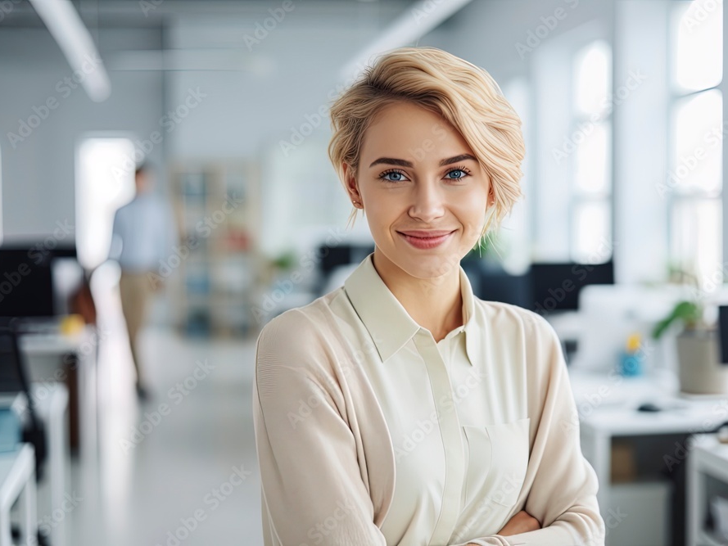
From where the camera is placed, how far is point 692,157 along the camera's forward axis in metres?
5.43

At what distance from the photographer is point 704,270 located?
16.4ft

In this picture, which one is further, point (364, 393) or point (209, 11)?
point (209, 11)

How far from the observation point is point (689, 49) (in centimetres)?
555

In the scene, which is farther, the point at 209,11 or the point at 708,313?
the point at 209,11

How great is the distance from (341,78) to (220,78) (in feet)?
5.72

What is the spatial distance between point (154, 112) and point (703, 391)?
10.1m

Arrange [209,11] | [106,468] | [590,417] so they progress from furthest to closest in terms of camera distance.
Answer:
[209,11]
[106,468]
[590,417]

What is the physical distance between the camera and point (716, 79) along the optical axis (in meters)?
5.13

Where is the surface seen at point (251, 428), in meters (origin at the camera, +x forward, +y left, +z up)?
(5.63, 0.84, -1.17)

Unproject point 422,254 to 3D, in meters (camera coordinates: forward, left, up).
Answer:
(1.17, -0.09, 0.03)

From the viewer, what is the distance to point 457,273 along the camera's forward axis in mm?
1282

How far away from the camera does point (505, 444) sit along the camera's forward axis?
1222mm

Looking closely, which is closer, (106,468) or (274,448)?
(274,448)

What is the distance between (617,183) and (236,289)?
6218 millimetres

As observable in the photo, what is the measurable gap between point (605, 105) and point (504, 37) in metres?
2.18

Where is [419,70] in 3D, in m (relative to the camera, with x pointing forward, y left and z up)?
(1.13, -0.08, 0.31)

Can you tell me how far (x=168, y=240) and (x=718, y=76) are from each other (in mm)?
7630

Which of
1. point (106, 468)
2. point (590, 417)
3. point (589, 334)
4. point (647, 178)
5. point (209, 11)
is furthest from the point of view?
point (209, 11)

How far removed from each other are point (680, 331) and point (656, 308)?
489 mm

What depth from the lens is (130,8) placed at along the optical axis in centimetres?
1029

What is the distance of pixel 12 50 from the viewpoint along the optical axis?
1127 cm

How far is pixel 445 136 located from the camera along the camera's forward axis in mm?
1135
